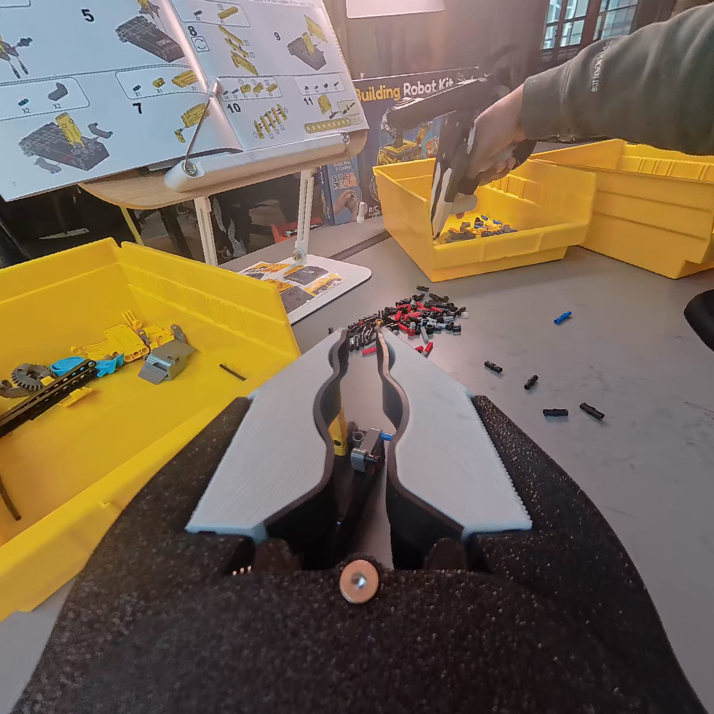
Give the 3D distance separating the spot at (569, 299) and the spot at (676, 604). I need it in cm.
Looks like 30 cm.
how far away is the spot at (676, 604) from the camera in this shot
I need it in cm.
It's 15 cm away.
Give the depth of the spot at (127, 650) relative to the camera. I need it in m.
It's 0.05 m away.
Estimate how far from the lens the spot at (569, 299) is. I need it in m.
I'd estimate 0.37 m.
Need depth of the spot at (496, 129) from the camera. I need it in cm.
Somewhere near 43 cm.
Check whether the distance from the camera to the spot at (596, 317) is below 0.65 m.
yes
